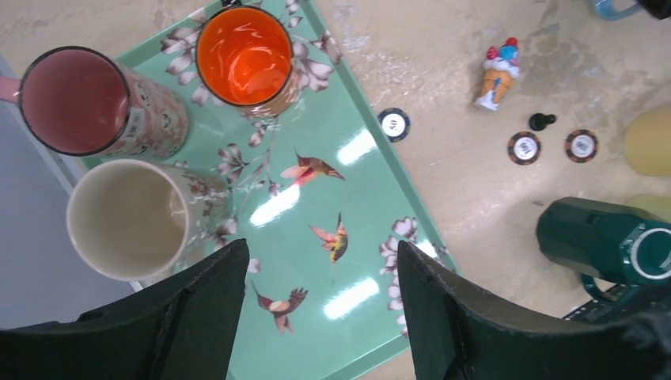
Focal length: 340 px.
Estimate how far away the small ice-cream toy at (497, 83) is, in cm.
36.8
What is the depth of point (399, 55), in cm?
39.2
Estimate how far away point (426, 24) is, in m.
0.390
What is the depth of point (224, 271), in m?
0.115
